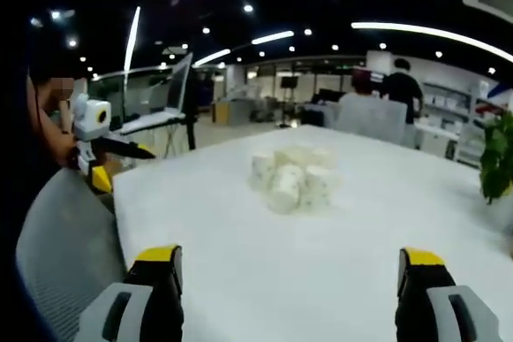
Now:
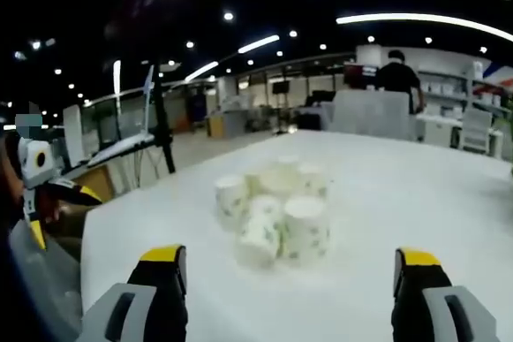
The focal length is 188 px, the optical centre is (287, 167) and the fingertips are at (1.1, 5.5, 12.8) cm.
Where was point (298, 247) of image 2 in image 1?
[312, 197]
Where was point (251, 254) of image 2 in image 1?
[281, 198]
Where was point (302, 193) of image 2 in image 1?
[316, 165]
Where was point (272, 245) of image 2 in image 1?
[295, 194]
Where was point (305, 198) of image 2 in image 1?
[319, 167]
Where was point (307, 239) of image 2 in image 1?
[320, 191]
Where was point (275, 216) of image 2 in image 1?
[297, 176]
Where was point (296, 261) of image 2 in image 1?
[309, 207]
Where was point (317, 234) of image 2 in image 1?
[326, 188]
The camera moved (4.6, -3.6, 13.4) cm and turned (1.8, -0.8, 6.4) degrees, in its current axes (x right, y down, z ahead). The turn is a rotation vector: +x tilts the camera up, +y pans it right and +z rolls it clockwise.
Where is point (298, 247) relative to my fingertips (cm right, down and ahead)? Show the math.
Match in image 1: (312, 197)
Lens distortion: too large to triangulate
Depth ≈ 21.1 cm
Right of the camera ≈ 1.3 cm
Down from the camera ≈ 9.6 cm
From the fingertips = (right, down, depth) - fingertips = (1.3, 9.6, 21.1) - (1.1, 5.5, 12.8) = (0.2, 4.1, 8.3) cm
If I closed now, would that point be between the fingertips? no
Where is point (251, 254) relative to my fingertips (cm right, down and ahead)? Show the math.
Match in image 1: (281, 198)
Lens distortion: too large to triangulate
Depth ≈ 21.4 cm
Right of the camera ≈ -4.6 cm
Down from the camera ≈ 10.9 cm
From the fingertips = (right, down, depth) - fingertips = (-4.6, 10.9, 21.4) - (1.1, 5.5, 12.8) = (-5.7, 5.4, 8.6) cm
If I closed now, would that point be between the fingertips? no
